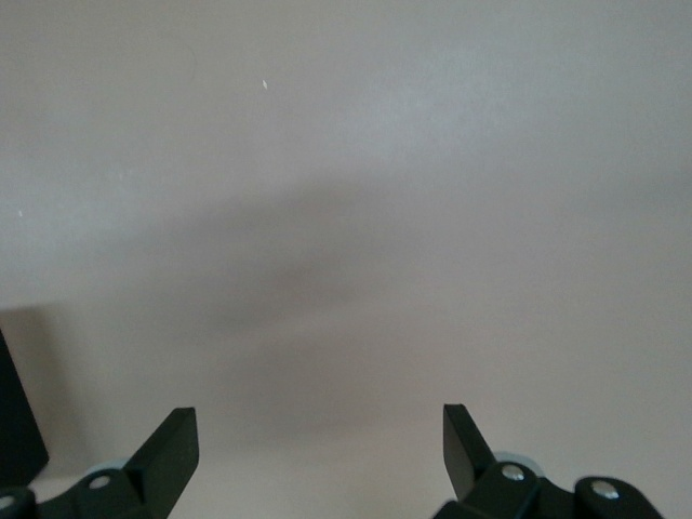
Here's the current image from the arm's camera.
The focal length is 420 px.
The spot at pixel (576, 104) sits 44 cm from the camera.
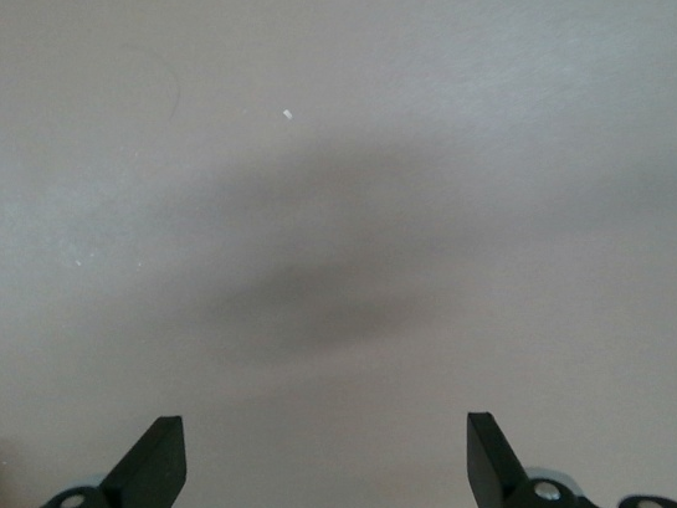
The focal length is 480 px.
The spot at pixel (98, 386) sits 40 cm from the camera.
